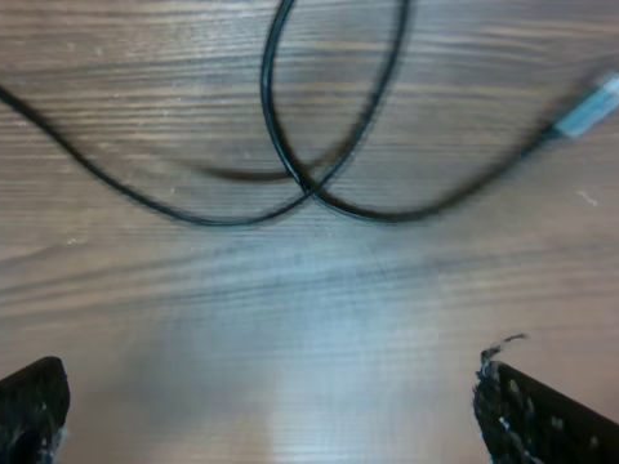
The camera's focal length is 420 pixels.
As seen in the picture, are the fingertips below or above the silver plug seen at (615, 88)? below
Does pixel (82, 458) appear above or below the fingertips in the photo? below
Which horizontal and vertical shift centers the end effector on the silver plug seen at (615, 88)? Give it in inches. right 5.6 in / up 2.0 in
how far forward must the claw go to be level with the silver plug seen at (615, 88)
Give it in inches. 4.4 in
